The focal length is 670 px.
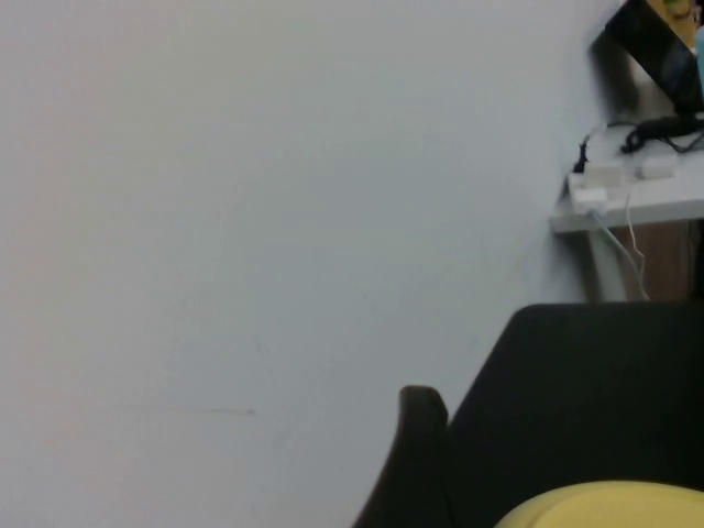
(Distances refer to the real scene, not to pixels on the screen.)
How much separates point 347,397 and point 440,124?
13.92 inches

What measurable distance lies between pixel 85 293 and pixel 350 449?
1.177 feet

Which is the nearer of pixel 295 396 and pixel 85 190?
pixel 85 190

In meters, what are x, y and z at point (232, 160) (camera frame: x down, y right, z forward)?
(-0.096, -0.106, 0.581)

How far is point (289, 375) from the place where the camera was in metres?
0.653

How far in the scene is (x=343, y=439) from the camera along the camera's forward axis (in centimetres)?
72.1

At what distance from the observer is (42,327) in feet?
1.507

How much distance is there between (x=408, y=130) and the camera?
778mm

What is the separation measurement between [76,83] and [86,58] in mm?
19

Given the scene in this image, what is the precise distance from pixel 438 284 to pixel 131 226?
43.7 centimetres

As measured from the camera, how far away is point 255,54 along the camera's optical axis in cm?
59.5

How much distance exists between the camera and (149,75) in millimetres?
515

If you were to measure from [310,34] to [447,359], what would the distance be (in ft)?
1.445

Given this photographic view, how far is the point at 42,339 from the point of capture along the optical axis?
0.460 metres

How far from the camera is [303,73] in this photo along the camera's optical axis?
2.104ft

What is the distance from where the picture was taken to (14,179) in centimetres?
44.0

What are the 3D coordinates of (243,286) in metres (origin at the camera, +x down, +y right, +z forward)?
(0.014, -0.099, 0.599)

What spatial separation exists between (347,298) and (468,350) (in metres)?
0.269

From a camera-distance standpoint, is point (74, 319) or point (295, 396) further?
point (295, 396)

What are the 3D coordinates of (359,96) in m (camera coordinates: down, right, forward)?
(-0.184, 0.005, 0.705)
